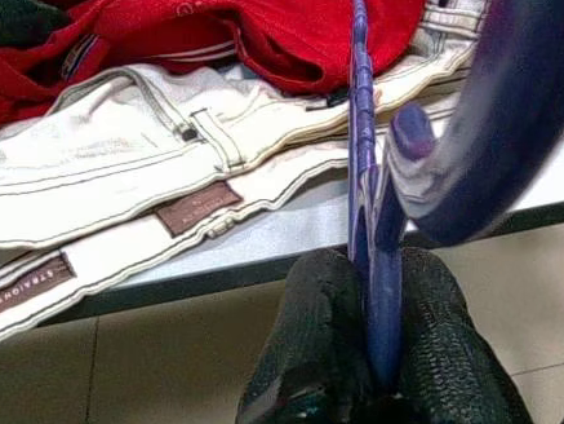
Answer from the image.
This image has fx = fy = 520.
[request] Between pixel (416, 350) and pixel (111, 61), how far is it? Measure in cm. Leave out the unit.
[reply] 28.7
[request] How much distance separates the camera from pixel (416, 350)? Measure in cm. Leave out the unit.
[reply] 6.2
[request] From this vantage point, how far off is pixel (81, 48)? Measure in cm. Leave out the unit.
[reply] 29.7
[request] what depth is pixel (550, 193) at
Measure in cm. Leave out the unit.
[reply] 26.1
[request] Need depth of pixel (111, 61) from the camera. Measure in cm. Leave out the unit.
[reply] 30.7
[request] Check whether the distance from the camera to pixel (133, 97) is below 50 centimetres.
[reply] Yes
